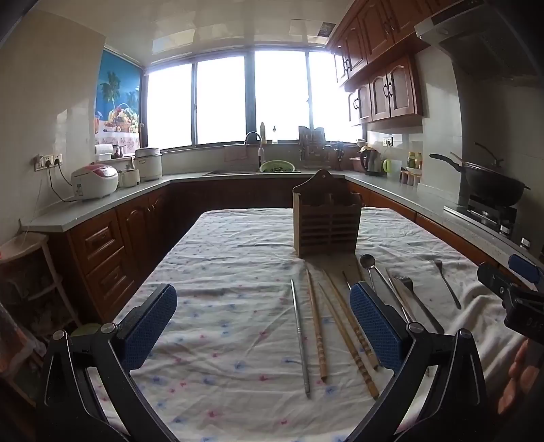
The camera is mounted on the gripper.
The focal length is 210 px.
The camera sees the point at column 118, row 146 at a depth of 1555 mm.
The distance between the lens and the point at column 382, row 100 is 1199 mm.
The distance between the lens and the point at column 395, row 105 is 1050 mm.
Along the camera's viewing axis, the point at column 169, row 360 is 198 mm out.
